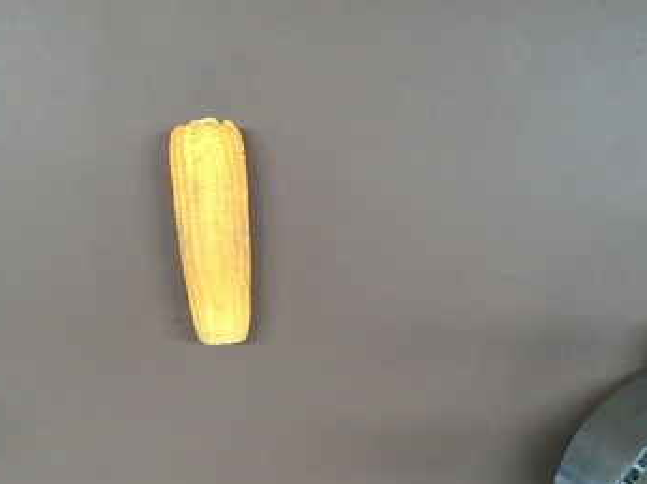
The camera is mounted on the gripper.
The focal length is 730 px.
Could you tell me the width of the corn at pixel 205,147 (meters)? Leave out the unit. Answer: 0.047
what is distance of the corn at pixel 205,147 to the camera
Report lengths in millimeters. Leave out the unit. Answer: 473
